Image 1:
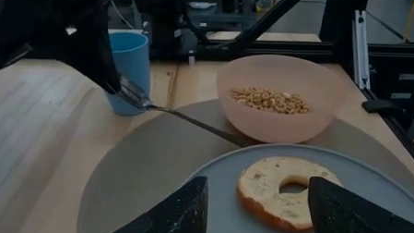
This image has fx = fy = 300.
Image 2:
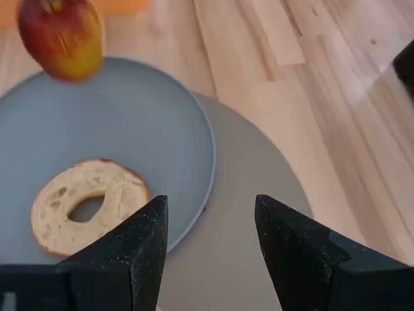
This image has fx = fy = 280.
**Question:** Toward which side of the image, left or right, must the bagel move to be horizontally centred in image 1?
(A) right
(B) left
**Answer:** (B) left

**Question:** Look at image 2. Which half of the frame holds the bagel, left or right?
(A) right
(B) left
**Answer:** (B) left

